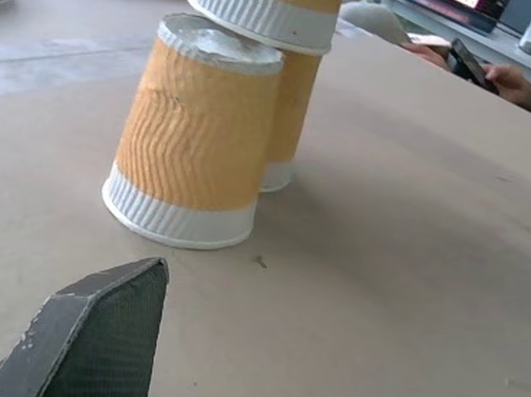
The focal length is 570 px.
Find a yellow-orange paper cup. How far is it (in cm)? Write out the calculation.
Pixel: (184, 181)
Edge pixels: (165, 242), (238, 35)
Apparent size = √((238 − 165)² + (242 − 35)²) = 219 px
Real size ≈ 9.3 cm
Depth = focal length × real size / apparent size = 570 × 9.3 / 219 = 24.2 cm
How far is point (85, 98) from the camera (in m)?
0.323
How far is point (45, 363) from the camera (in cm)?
6.3
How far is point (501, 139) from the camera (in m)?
0.567
